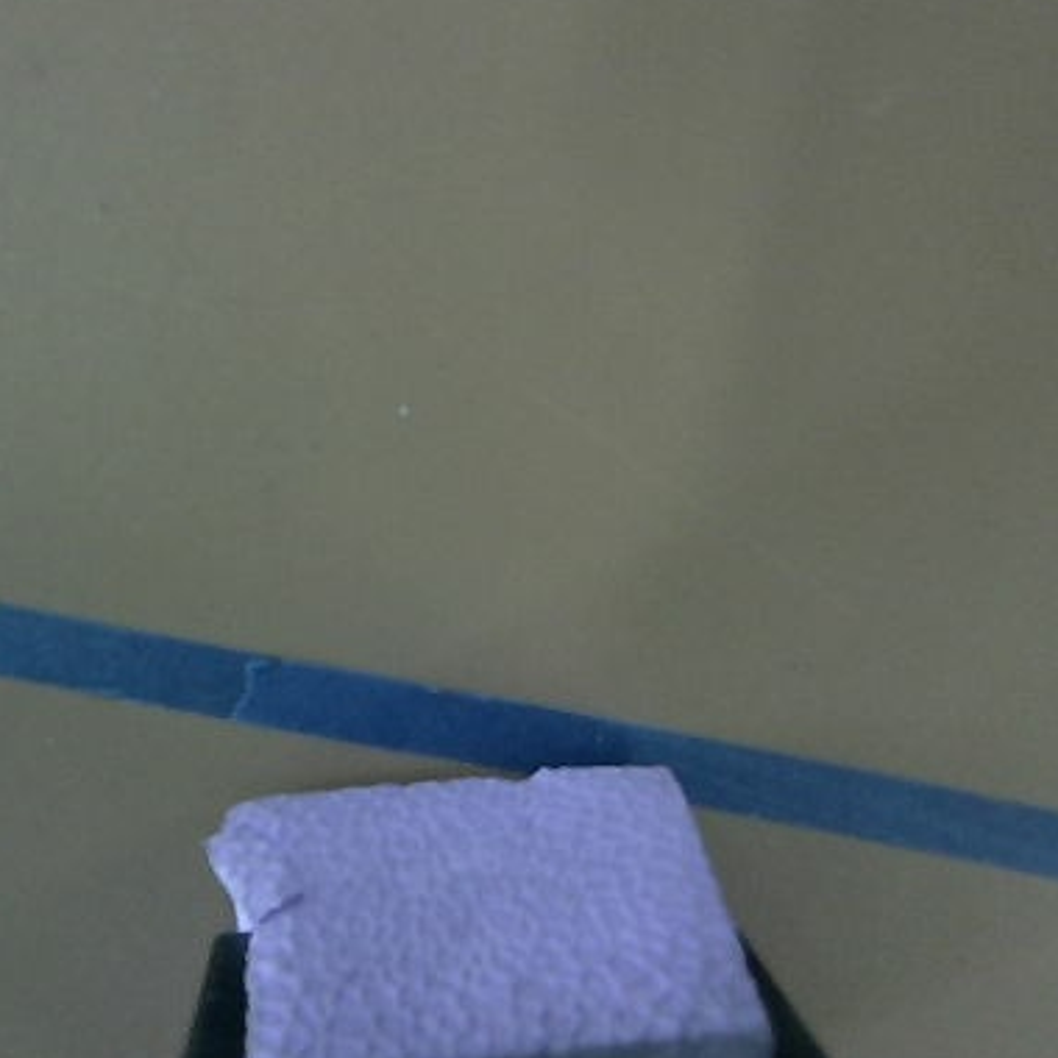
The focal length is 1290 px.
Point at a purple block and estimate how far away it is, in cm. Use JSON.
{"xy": [502, 1003], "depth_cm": 13.3}
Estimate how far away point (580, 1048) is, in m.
0.128
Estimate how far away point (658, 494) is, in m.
0.168
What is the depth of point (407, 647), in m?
0.172
